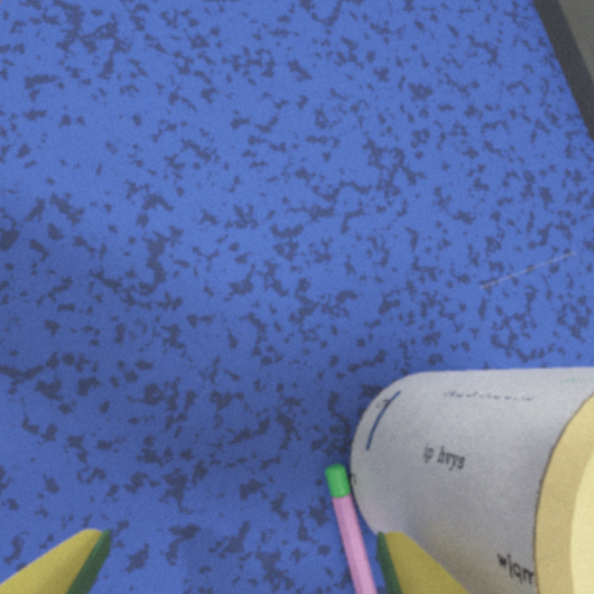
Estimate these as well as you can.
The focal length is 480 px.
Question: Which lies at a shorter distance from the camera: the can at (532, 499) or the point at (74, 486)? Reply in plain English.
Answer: Looking at the can at (532, 499) and the point at (74, 486), what sits nearer the lens is the can at (532, 499).

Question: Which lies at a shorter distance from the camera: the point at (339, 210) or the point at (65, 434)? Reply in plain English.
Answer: Looking at the point at (339, 210) and the point at (65, 434), what sits nearer the lens is the point at (65, 434).

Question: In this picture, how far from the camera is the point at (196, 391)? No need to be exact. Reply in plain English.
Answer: The camera depth at the point at (196, 391) is 18 centimetres.

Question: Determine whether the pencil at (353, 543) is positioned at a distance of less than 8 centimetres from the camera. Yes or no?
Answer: no

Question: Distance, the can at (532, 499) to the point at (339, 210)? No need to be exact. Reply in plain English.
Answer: The 3D distance between the can at (532, 499) and the point at (339, 210) comes to 14 centimetres.

